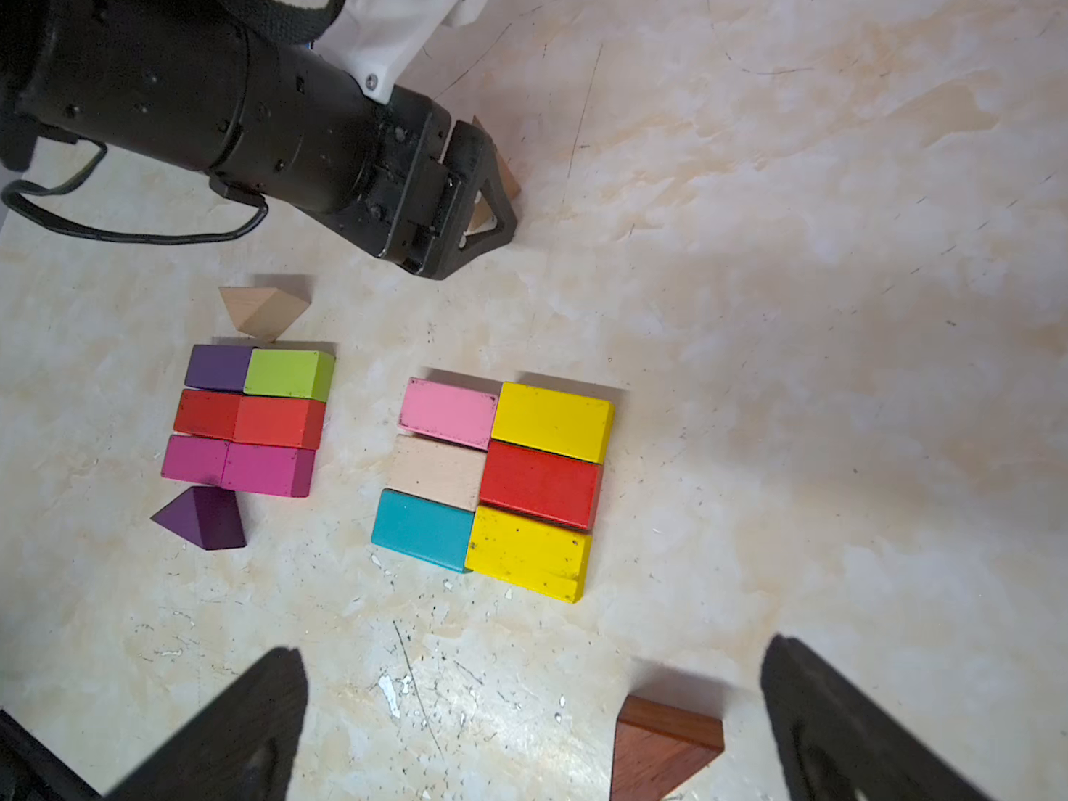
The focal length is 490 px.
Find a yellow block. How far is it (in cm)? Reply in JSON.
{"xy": [551, 421], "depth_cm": 25.9}
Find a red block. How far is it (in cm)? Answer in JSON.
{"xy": [546, 485], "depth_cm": 25.2}
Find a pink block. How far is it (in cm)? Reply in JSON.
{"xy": [450, 413], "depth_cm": 27.9}
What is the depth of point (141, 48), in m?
0.141
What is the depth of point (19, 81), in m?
0.129
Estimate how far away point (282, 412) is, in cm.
31.9
